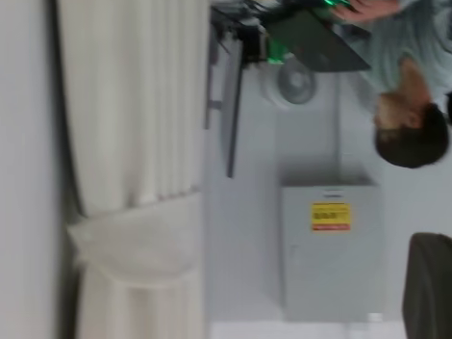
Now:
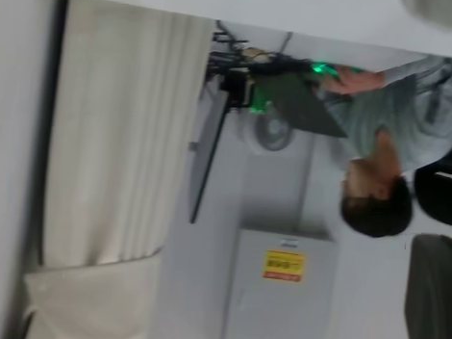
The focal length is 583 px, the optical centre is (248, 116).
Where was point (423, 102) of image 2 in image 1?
[443, 21]
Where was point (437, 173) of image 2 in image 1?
out of view
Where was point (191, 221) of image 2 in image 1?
[229, 176]
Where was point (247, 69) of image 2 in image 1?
[258, 20]
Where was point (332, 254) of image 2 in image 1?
[376, 198]
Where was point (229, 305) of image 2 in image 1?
[282, 264]
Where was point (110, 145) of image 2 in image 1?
[126, 84]
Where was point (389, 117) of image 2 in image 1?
[410, 44]
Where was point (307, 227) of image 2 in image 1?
[347, 177]
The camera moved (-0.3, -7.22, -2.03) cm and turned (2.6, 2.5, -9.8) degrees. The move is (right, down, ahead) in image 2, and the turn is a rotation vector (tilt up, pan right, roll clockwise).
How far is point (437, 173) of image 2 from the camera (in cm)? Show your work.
Match in image 1: out of view, so can't triangulate
Depth by eye ≈ 272.6 cm
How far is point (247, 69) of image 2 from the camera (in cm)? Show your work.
Match in image 1: (258, 20)
Lens distortion: small
With the camera's turn undone = (258, 20) rotated by (-2.6, -2.5, 9.8) degrees = (247, 48)
Disparity in y = 48 - 69 = -21 px
Pixels from centre = 48 - 116 = -68 px
Depth = (focal length * move down - pixels from centre * move ahead) / disparity = (583 * (-7.22) - (-68) * (-2.03)) / (-21) = (-4209.26 - 138.04) / (-21) = -4347.3 / (-21) = 207.0 cm
